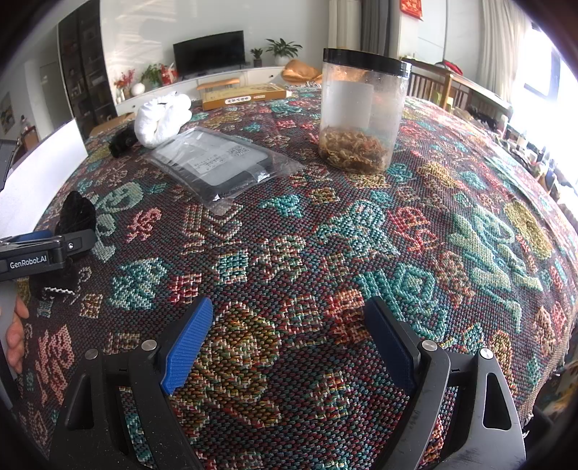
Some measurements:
Q1. Compute the norm of the vector from the flat yellow box located at (242, 96) to point (215, 120). [metres] Just the number.
A1. 0.109

Q2. Give the depth of the flat yellow box located at (242, 96) relative to the camera. [metres] Just the number.
A2. 0.387

Q3. More than 0.1m between the camera and point (295, 142)? Answer yes or no.
A3. yes

Q4. Using depth, how far is point (295, 142) from point (331, 402) in metres? Just the number.
A4. 0.256

